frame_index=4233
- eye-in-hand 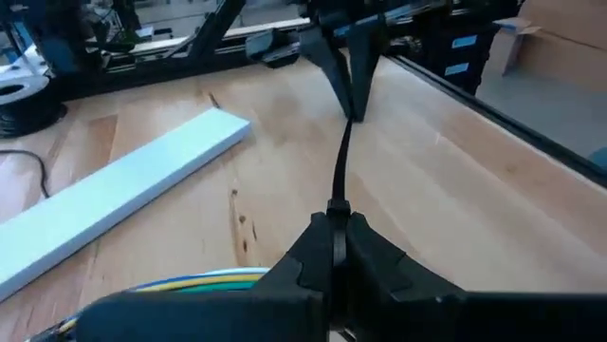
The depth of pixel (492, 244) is 17.2 cm.
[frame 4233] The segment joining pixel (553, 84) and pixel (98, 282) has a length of 281.1 cm.
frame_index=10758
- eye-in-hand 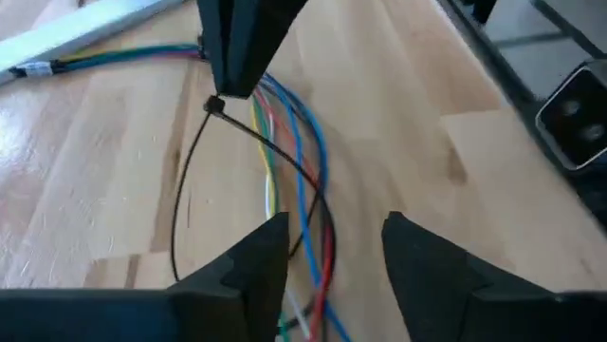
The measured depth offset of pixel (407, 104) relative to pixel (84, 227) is 4.1 cm.
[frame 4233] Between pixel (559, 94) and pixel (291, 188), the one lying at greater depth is pixel (559, 94).
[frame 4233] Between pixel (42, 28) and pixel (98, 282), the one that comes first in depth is pixel (98, 282).
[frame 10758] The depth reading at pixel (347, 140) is 20.4 cm.
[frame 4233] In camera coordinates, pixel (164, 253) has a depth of 18.0 cm.
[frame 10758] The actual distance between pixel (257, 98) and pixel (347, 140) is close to 7.8 cm.
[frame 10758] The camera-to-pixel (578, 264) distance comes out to 15.2 cm.
